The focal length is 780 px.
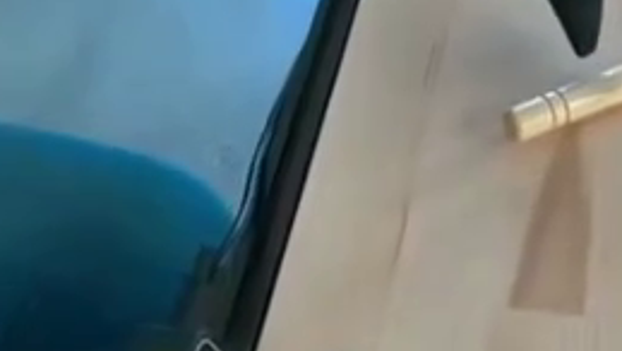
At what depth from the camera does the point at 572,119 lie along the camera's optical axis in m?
0.364

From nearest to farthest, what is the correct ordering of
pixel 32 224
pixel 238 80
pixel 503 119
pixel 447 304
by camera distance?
pixel 447 304, pixel 503 119, pixel 32 224, pixel 238 80

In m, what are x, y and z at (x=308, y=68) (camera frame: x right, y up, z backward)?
(0.001, 0.055, -0.419)

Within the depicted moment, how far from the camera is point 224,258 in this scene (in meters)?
0.325

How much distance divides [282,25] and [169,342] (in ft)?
4.606

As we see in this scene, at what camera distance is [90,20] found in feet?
5.680

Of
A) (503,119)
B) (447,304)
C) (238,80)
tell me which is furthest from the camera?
(238,80)

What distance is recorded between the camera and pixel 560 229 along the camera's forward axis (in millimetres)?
334

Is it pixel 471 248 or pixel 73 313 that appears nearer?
pixel 471 248

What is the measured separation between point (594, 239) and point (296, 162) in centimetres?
14.5

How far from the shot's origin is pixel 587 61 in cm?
38.8

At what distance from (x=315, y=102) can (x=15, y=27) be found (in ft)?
4.919

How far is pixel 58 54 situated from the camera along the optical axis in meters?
1.682

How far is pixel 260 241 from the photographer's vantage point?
14.00 inches

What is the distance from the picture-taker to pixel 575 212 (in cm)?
33.7

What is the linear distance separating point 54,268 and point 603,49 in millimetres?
403

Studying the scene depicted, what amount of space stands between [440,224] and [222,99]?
1221 mm

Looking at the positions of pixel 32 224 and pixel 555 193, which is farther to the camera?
pixel 32 224

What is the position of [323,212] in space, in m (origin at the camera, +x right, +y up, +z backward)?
(0.007, -0.018, -0.361)

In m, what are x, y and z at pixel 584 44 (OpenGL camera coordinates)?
(0.134, 0.064, -0.372)

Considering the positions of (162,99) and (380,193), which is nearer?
(380,193)

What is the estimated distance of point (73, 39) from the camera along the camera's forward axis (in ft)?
5.590

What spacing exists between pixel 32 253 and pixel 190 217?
0.371ft
